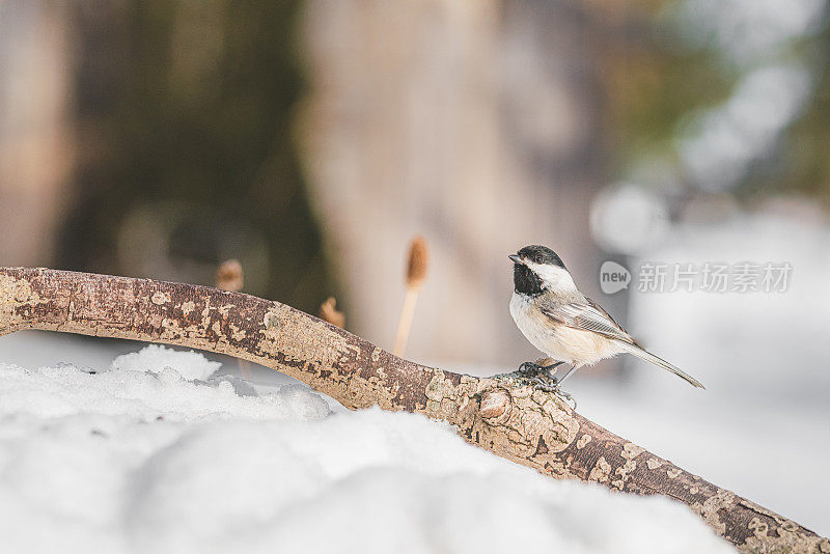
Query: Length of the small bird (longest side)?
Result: 13 cm
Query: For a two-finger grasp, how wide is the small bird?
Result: 6 cm
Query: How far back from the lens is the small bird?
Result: 52 cm
